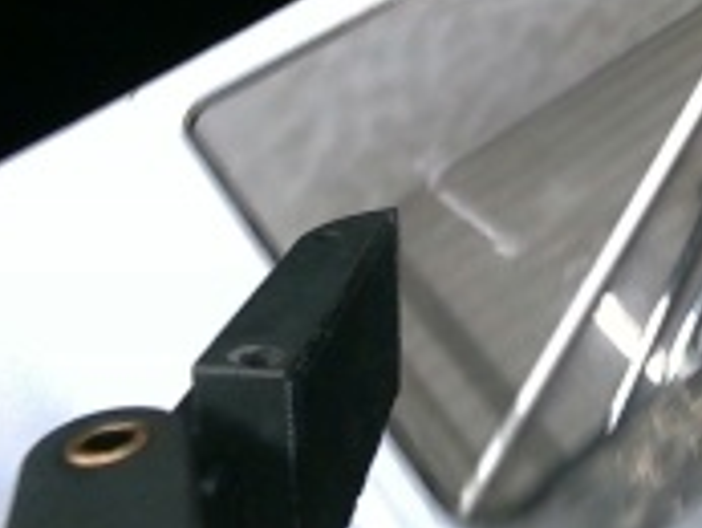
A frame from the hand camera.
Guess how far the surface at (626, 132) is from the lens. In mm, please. ~305 millimetres.
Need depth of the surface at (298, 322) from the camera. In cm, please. ~7.8 centimetres.
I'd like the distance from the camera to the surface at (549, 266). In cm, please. ~28.3 centimetres.
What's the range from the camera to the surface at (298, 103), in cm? ~27.7 centimetres.
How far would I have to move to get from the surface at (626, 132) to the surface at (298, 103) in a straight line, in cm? ~11.7 centimetres.
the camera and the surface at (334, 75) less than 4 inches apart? No.
